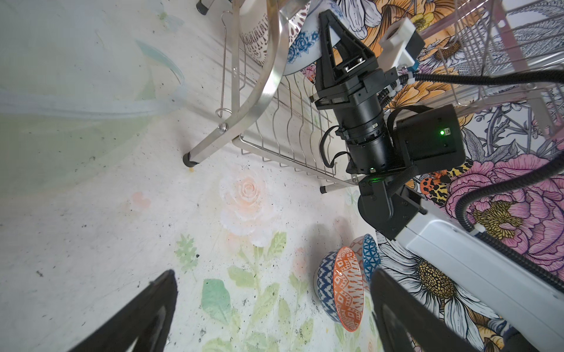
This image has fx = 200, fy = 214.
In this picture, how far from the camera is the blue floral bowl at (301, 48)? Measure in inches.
Roughly 9.9 inches from the viewpoint.

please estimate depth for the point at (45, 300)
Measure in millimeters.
Around 131 millimeters.

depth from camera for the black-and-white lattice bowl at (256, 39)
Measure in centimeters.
Maybe 24.3 centimeters.

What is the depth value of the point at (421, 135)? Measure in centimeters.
The camera is 24.1 centimeters from the point at (421, 135).

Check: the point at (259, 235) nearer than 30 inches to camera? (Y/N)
Y

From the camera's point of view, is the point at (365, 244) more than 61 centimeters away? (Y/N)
N

